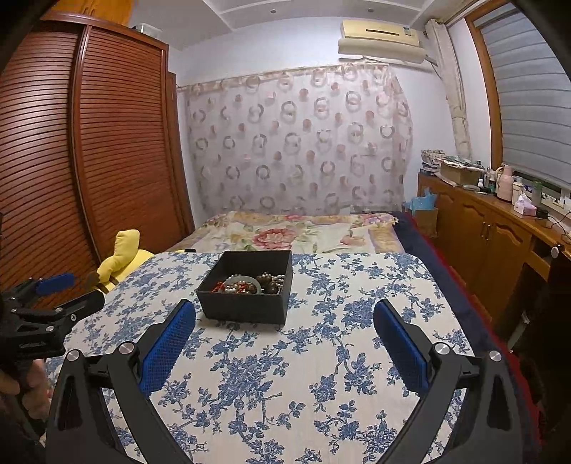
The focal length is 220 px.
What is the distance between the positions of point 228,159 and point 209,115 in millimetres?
544

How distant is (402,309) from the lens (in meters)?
0.293

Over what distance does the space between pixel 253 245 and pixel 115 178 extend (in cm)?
83.7

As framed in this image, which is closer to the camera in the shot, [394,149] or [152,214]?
[152,214]

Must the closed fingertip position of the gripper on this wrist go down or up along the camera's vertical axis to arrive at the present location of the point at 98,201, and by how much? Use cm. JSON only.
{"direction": "up", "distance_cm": 21.5}

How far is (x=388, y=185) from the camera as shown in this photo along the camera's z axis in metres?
1.983

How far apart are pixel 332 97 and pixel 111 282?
2.188m

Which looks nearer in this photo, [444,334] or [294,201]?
[444,334]

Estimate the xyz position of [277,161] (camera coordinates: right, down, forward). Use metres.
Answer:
(-0.065, -0.789, 2.091)

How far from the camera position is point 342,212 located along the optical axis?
2.208 meters

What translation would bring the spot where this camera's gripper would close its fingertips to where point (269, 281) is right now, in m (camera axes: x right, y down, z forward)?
(-0.027, 0.033, 0.242)

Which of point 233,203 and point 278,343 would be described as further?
point 233,203

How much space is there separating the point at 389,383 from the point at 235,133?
2.301 metres

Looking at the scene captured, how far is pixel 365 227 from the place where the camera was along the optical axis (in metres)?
1.284

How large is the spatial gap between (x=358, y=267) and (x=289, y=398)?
0.292 meters

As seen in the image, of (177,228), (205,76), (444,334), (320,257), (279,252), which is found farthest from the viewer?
(205,76)

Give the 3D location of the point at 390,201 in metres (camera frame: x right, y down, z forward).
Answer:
(1.089, -0.399, 2.042)

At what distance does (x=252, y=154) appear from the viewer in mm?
2092

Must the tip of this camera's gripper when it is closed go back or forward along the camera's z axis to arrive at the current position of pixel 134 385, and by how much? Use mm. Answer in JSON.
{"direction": "back", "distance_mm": 84}

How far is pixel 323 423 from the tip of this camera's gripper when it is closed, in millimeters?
154

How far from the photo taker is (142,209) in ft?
3.363

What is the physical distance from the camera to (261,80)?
1758 millimetres

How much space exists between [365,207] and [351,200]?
0.166 meters

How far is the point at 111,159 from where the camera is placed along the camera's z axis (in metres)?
0.761

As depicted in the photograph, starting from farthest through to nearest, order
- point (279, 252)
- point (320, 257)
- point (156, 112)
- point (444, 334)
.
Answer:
1. point (156, 112)
2. point (320, 257)
3. point (279, 252)
4. point (444, 334)

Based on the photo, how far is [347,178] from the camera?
205.6 cm

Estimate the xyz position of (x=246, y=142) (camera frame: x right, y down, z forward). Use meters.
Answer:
(-0.383, -0.988, 2.046)
